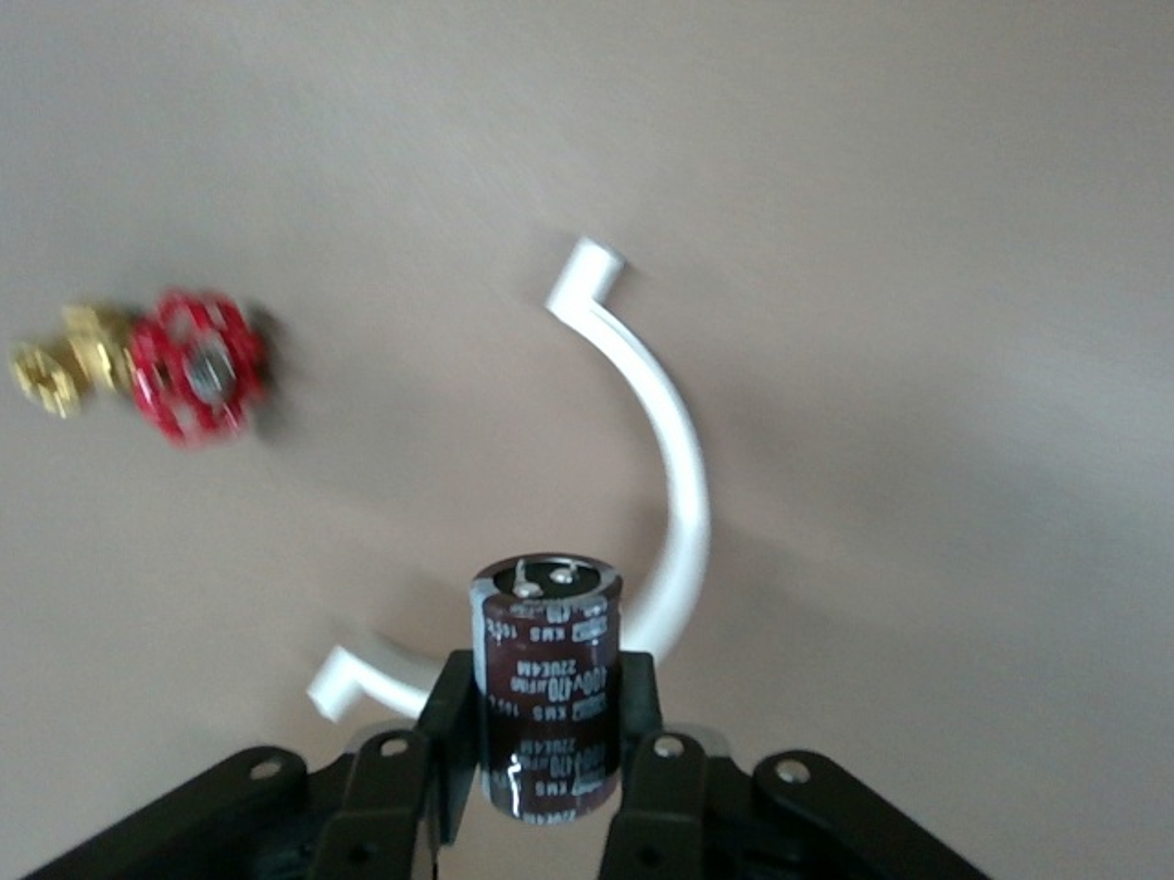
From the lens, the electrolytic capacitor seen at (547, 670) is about 12.9 centimetres away.
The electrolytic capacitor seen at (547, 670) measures 2.7 centimetres across.
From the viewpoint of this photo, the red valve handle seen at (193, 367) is 22.5 centimetres away.
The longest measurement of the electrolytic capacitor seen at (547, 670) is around 5.2 centimetres.
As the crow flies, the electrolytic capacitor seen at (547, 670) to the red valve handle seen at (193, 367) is 16.7 centimetres.
